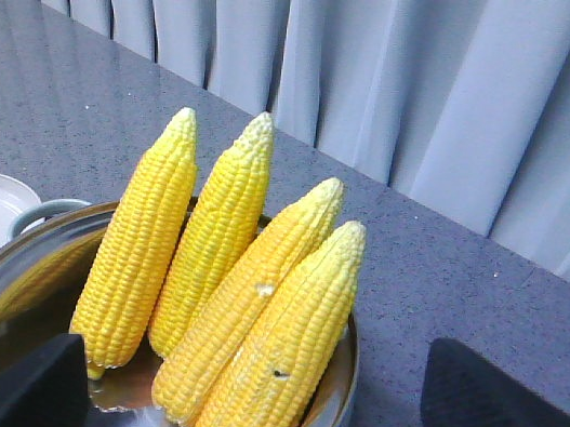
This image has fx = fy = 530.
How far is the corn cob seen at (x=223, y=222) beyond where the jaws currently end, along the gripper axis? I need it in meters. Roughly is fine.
Estimated 0.22 m.

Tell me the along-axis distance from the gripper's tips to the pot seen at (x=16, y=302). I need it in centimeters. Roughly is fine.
21 cm ahead.

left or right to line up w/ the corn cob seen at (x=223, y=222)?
Going by the photo, left.

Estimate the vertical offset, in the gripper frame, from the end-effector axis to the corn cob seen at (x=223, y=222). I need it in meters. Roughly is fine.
Shift 0.04 m down.

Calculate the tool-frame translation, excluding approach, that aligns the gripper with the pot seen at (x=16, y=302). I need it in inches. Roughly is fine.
It's 6 in to the left and 4 in down.

